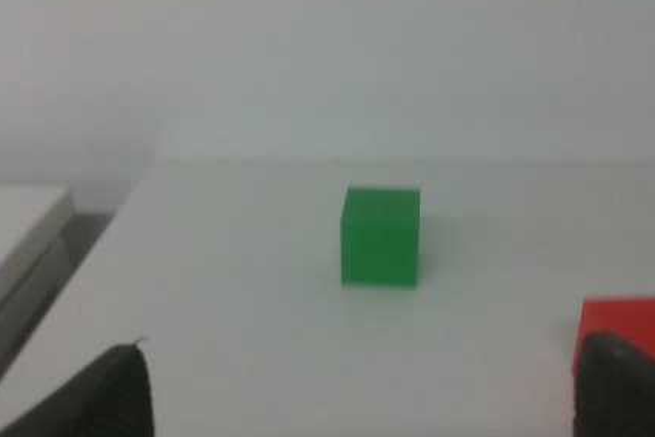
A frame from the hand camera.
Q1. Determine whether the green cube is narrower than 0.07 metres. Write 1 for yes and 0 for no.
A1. 1

